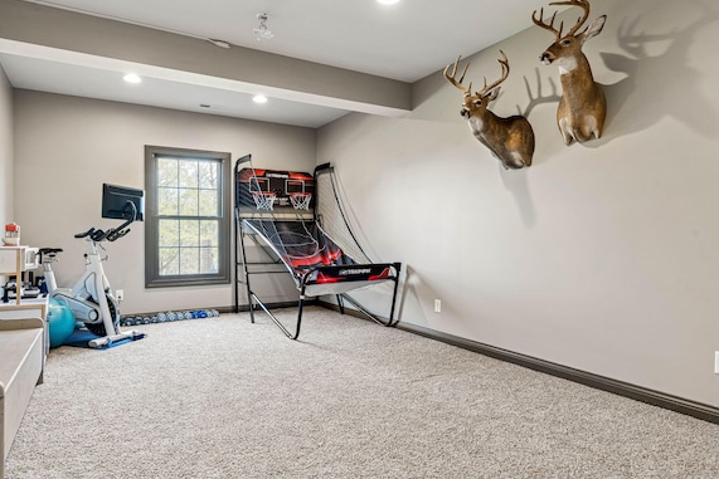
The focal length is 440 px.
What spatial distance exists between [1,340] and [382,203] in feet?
12.3

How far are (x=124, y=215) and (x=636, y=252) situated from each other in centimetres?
444

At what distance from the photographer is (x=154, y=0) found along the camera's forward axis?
3042 millimetres

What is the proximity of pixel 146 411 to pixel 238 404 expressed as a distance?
1.73ft

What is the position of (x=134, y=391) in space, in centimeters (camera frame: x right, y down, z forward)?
(-151, 102, 289)

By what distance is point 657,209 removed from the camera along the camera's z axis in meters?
2.76

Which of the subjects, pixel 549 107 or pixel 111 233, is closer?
pixel 549 107

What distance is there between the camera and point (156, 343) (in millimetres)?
4175

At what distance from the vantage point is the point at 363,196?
561 centimetres

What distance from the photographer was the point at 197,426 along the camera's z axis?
2.36m

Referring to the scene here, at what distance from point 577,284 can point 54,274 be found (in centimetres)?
526

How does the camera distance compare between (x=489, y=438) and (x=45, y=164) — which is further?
(x=45, y=164)

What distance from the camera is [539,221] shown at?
3.48m

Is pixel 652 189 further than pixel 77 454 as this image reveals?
Yes

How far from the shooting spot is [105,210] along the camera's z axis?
4.31 meters

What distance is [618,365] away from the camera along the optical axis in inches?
117

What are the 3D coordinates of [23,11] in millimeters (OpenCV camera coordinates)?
(-2323, -1574, 2994)

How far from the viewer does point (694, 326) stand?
2615 mm

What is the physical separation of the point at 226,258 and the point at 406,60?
136 inches

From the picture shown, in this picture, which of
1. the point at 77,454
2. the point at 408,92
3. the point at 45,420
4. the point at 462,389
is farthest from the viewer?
the point at 408,92

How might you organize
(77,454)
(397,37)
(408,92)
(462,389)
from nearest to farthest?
(77,454), (462,389), (397,37), (408,92)

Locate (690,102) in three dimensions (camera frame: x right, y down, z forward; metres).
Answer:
(1.90, -0.79, 2.62)

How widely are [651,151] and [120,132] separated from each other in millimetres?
5329
